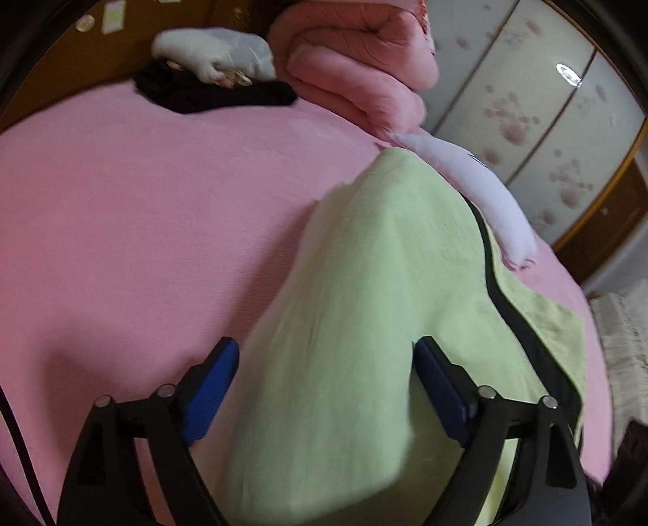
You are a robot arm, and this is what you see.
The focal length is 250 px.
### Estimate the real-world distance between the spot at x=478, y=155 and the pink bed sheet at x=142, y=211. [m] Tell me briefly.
Approximately 2.043 metres.

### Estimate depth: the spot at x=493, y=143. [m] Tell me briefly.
Close to 1.345 metres.

